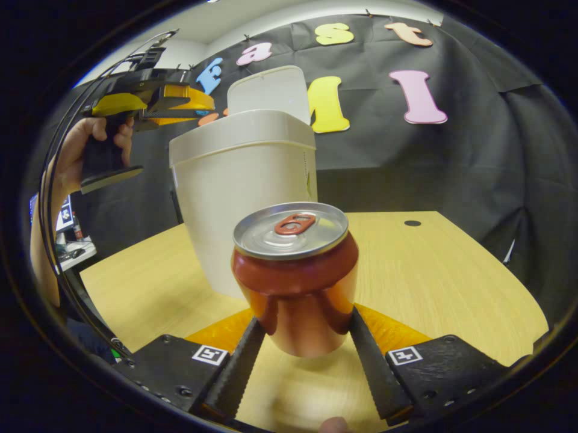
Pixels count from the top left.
Q1. Which of the two, the wooden counter at x=441, y=282 or the upright red pop can at x=295, y=276, is further from the camera?
A: the upright red pop can
B: the wooden counter
A1. B

Q2. What's the as-the-crow-flies distance from the upright red pop can at x=295, y=276 to the wooden counter at x=441, y=282?
A: 29.9 centimeters
B: 42.3 centimeters
A2. A

Q3. From where this photo was taken, how far away is the point at x=438, y=246?
A: 15.9 centimeters
B: 33.4 centimeters
A3. B

Q4. What's the distance from my viewpoint to the point at x=176, y=130?
A: 98.5 centimeters
B: 54.6 centimeters
A4. A

Q5. Find the distance between the point at x=410, y=159 and the camera.
A: 55.2 centimeters
B: 28.3 centimeters
C: 107.8 centimeters
D: 14.5 centimeters
A5. A

Q6. Given 10 centimeters, is the point at x=194, y=167 nearer the camera than that?
A: Yes
B: No
A6. B

Q7. Calculate the distance from the point at x=194, y=167 to the point at x=176, y=130.
A: 68.9 centimeters
B: 188.7 centimeters
C: 114.0 centimeters
D: 312.3 centimeters
A7. C

Q8. Give the depth of the point at x=383, y=297 relative to the camera.
A: 16.3 centimeters
B: 23.5 centimeters
A8. B

